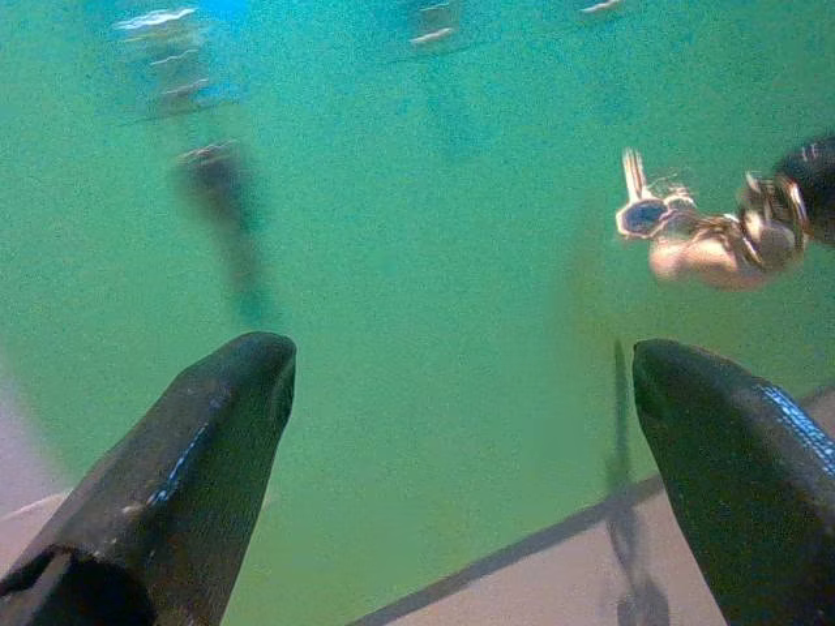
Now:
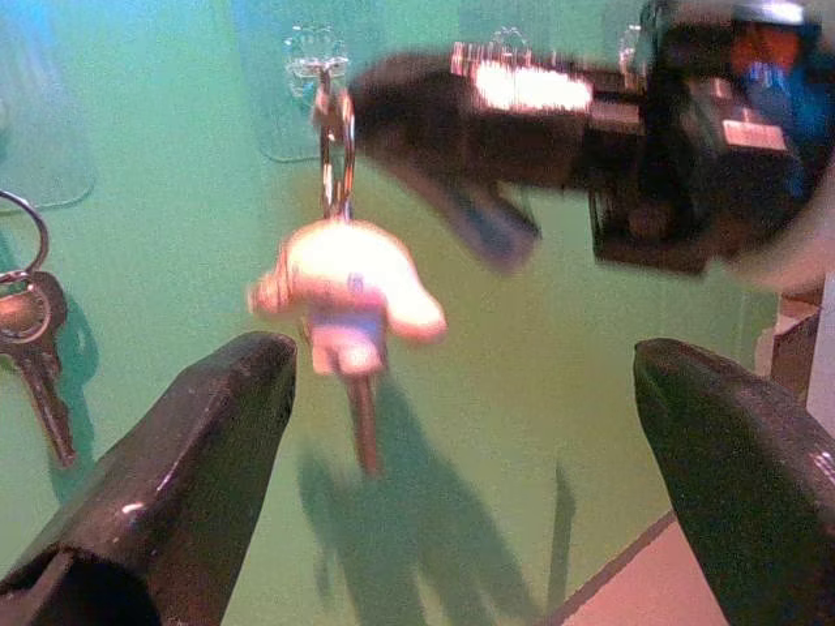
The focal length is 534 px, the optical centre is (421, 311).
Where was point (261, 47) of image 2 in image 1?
out of view
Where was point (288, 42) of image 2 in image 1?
out of view
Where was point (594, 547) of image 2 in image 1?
hidden
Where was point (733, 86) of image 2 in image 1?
out of view
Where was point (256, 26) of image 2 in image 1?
out of view
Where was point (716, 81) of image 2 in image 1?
out of view
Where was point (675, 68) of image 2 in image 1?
out of view
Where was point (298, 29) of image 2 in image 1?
out of view
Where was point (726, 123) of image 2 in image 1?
out of view
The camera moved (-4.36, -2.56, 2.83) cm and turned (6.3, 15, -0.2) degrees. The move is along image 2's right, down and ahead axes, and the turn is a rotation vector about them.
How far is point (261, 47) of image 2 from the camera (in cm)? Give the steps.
Match in image 1: out of view, so can't triangulate
Depth ≈ 16.6 cm
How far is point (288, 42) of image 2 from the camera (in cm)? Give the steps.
Match in image 1: out of view, so can't triangulate
Depth ≈ 17.1 cm
